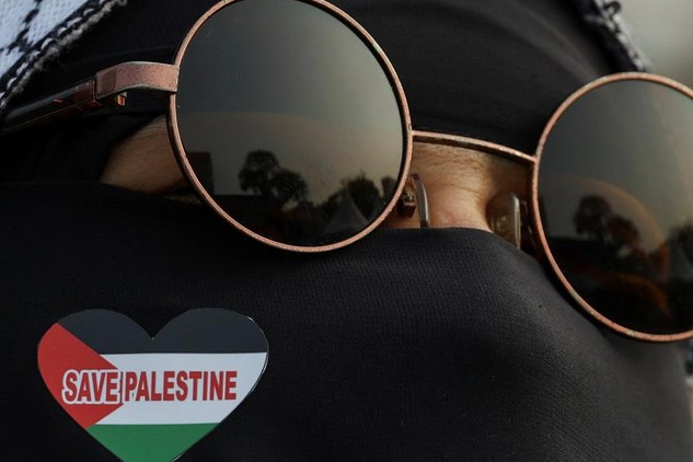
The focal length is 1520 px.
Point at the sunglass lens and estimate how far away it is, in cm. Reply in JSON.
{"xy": [647, 206], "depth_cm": 31.3}
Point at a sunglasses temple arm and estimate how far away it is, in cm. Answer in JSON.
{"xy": [93, 94], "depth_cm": 26.8}
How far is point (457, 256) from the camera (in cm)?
28.2
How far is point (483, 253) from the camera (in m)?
0.284
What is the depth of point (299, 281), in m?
0.272
